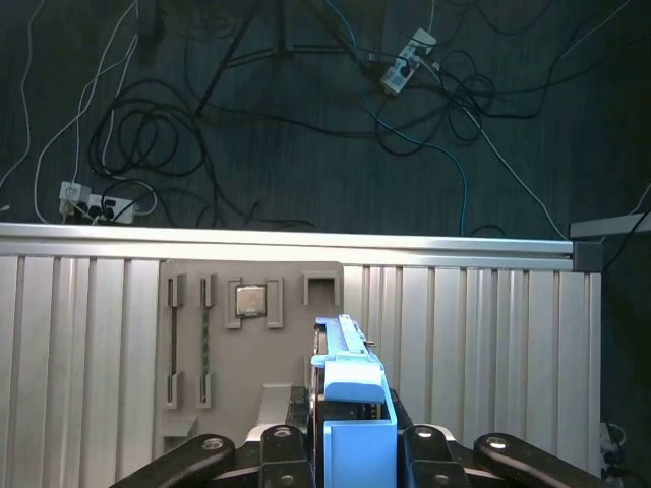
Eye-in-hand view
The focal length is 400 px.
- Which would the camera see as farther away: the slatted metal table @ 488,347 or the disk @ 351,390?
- The slatted metal table.
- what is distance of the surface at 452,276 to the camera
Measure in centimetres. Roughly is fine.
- 49 cm.
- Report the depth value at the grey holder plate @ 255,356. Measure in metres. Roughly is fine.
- 0.46 m.
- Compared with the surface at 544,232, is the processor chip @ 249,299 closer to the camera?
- Yes.
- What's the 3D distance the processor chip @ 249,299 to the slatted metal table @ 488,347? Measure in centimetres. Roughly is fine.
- 29 cm.
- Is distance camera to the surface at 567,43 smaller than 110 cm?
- No.
